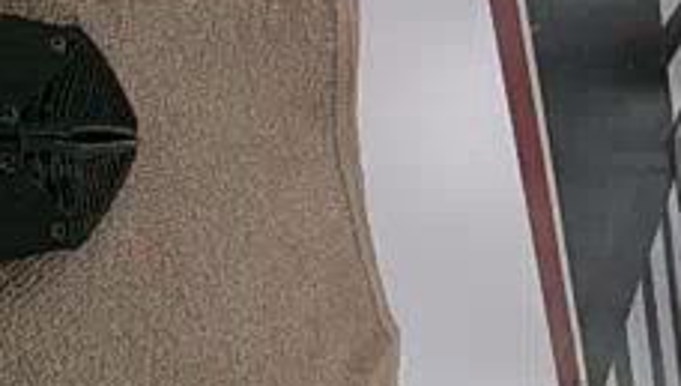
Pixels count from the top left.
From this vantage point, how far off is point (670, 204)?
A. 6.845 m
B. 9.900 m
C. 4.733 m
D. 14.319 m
C

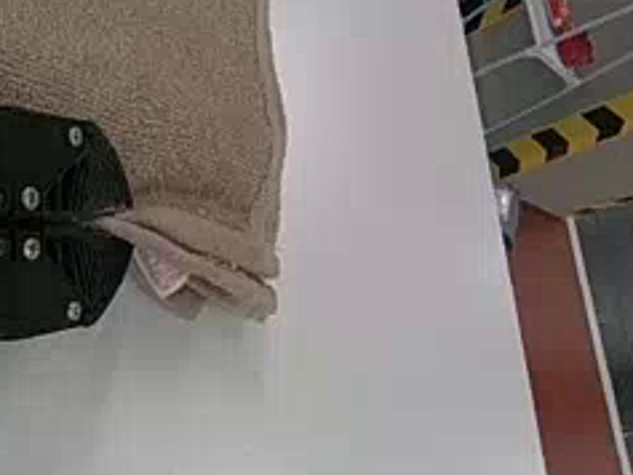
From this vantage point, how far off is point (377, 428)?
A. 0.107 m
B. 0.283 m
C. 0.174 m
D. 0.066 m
B

